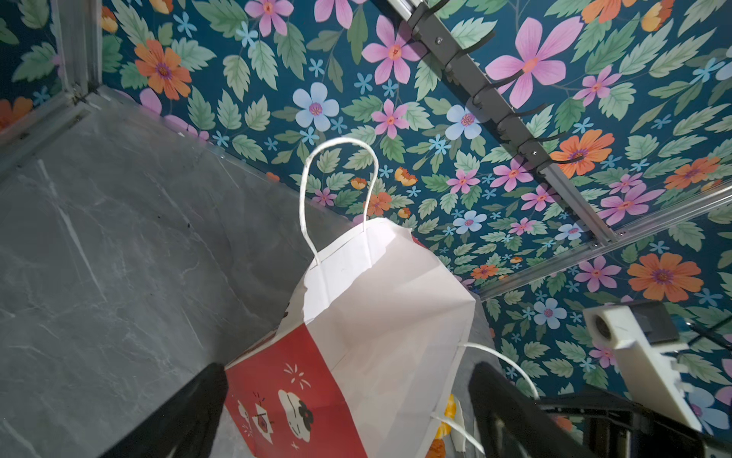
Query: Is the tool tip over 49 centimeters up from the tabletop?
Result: No.
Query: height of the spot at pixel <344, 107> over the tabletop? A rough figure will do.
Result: About 21 centimeters.
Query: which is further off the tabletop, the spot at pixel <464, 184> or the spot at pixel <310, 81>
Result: The spot at pixel <464, 184>.
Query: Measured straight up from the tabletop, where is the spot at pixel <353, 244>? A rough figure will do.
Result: About 26 centimeters.
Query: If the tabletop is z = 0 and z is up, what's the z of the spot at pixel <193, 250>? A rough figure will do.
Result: About 0 centimeters.
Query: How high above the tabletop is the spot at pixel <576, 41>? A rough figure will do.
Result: About 52 centimeters.
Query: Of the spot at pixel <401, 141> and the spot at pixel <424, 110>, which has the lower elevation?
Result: The spot at pixel <401, 141>.
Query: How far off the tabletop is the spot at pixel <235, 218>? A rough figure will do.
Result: About 0 centimeters.
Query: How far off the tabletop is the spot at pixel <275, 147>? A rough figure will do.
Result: About 6 centimeters.
